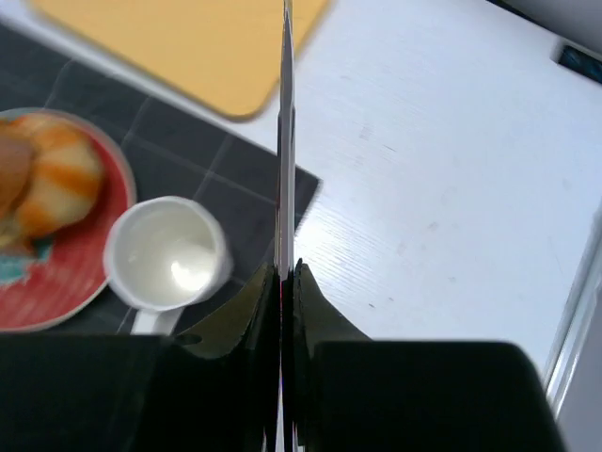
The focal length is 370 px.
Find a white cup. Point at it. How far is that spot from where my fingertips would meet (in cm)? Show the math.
Where the fingertips would meet: pixel (285, 272), depth ≈ 14.9 cm
White cup: pixel (166, 258), depth ≈ 30.9 cm
Ahead = object depth − fingertip depth = 30.9 − 14.9 = 16.0 cm
Right of the fingertips ≈ -10.7 cm
Down from the fingertips ≈ 0.6 cm
Straight-line distance = √(ahead² + right² + down²) = √(16.0² + (-10.7)² + 0.6²) = 19.3 cm
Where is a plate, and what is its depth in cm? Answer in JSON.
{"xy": [44, 289], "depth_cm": 35.1}
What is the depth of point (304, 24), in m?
0.426
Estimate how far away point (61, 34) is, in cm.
40.9
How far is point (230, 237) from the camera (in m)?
0.380
